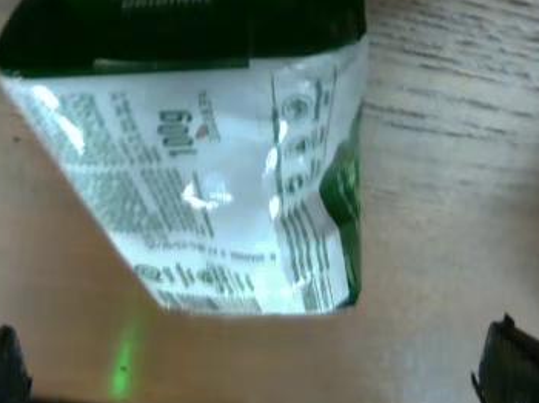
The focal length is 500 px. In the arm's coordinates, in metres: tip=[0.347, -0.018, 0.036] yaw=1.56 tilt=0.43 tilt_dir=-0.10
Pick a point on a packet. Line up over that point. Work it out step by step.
Packet: pixel (182, 71)
Going straight down, the gripper lands at: (254, 270)
Gap right in the picture: about -0.010 m
Gap up in the picture: about 0.053 m
Picture right, in the arm's axes = (cos(yaw), sin(yaw)) = (cos(1.56), sin(1.56)) = (0.011, 1.000)
Picture up, in the arm's axes = (-sin(yaw), cos(yaw)) = (-1.000, 0.011)
Move = gap right * picture right + gap up * picture up = -0.010 * (0.011, 1.000) + 0.053 * (-1.000, 0.011) = (-0.053, -0.009) m
New position = tip + move = (0.347, -0.018) + (-0.053, -0.009) = (0.294, -0.027) m
Distance to move = sqrt((-0.053)^2 + (-0.009)^2) = 0.054 m
Lined up before moving (within 0.02 m)? 0.054 >= 0.02, so no
